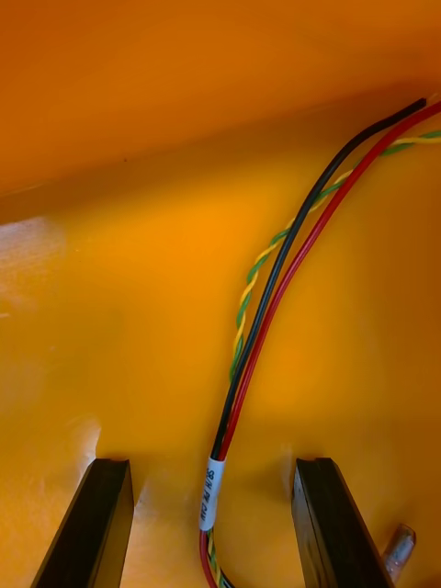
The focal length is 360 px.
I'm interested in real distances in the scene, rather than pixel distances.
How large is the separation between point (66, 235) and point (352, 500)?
0.092 meters

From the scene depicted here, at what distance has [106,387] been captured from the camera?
0.096 meters

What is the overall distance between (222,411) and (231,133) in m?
0.069

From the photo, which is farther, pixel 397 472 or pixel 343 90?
pixel 397 472

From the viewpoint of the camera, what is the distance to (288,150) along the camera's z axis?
0.267ft

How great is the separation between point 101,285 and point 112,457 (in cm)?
5.0

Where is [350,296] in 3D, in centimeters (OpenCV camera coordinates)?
(3.4, 0.1, 9.0)

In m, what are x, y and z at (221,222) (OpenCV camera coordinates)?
(0.002, -0.017, 0.085)

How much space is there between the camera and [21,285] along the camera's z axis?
0.089 metres

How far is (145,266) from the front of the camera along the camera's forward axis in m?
0.088

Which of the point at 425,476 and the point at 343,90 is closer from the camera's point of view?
the point at 343,90

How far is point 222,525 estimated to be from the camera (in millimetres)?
108

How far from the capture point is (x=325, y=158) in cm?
8.2

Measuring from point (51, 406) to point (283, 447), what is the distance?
0.065m

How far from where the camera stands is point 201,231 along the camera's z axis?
0.086 meters

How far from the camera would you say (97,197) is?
0.084 m

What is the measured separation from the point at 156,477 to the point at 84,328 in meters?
0.048

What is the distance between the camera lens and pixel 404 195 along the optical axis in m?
0.084

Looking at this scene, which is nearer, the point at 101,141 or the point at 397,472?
the point at 101,141

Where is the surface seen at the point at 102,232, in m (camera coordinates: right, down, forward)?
(-0.026, -0.014, 0.086)

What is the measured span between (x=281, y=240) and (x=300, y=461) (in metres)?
0.060
